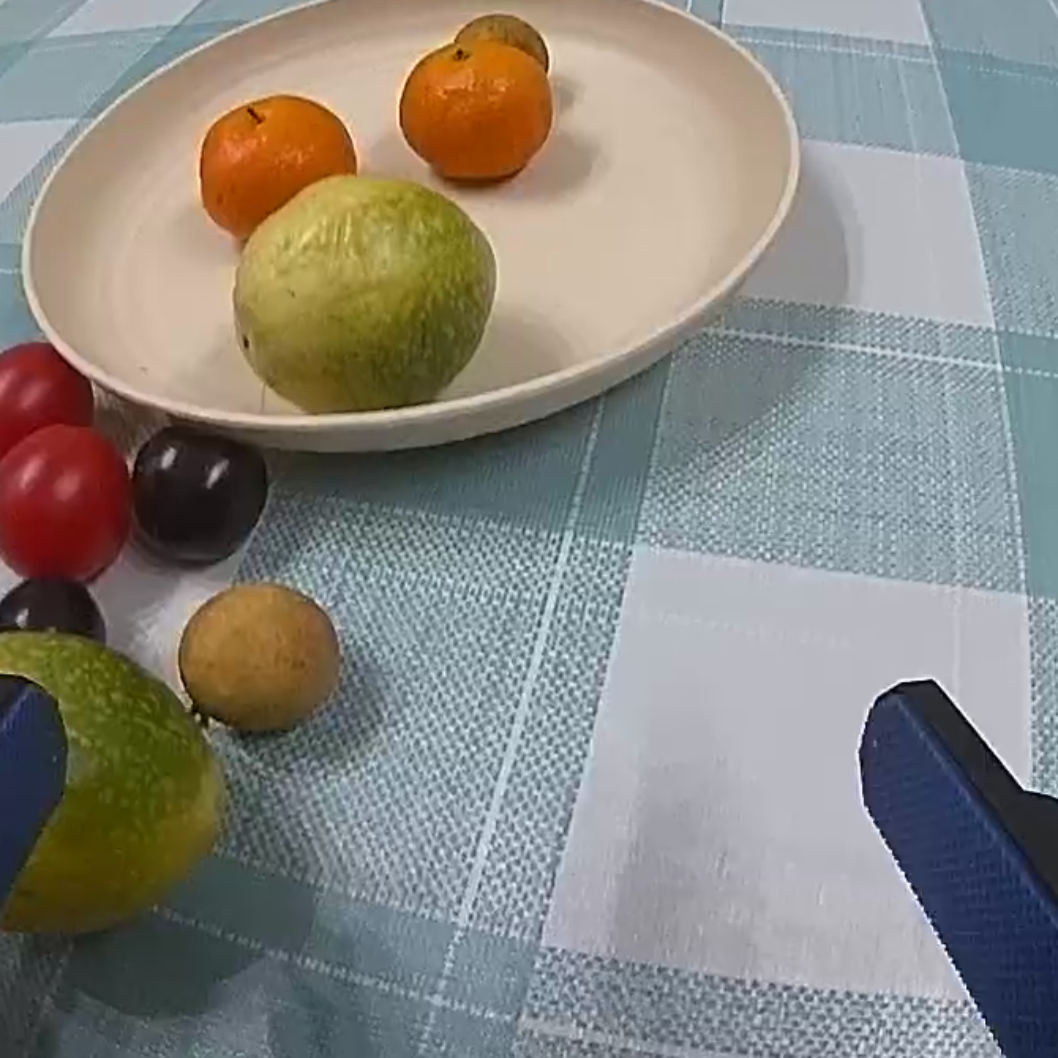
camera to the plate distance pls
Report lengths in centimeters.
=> approximately 23.8 cm
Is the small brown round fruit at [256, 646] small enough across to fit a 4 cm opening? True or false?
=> true
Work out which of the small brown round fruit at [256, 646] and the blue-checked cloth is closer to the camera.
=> the blue-checked cloth
